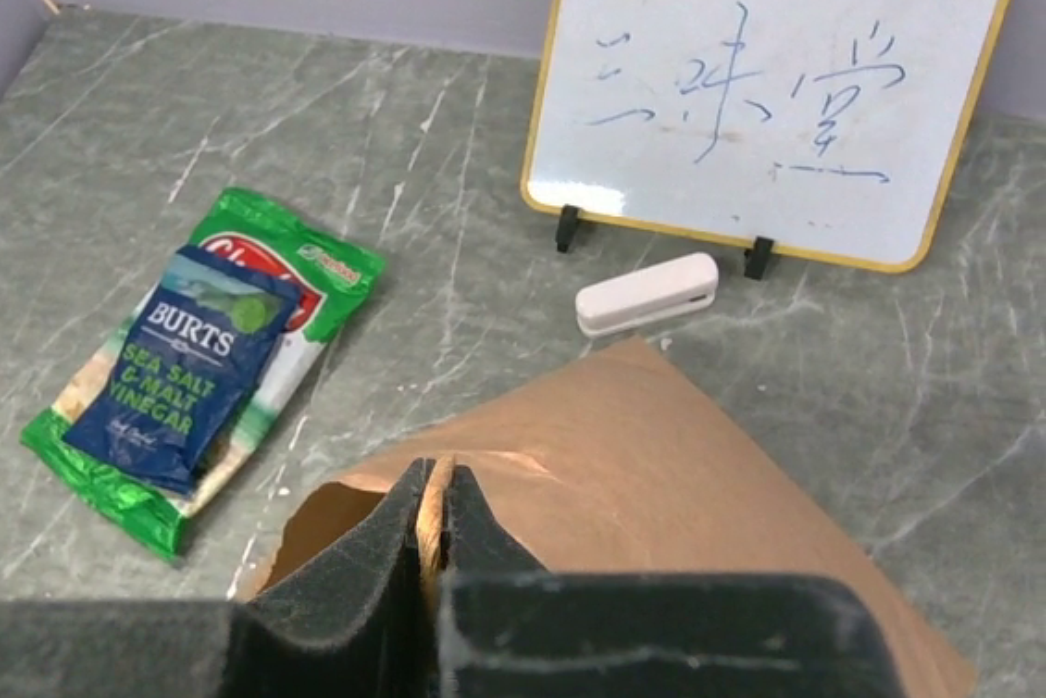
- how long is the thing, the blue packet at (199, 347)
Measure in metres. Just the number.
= 0.189
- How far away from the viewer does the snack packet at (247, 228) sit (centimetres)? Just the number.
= 63.3
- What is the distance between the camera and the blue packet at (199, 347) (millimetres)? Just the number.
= 587
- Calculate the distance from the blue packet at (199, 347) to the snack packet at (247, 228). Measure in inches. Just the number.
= 4.6
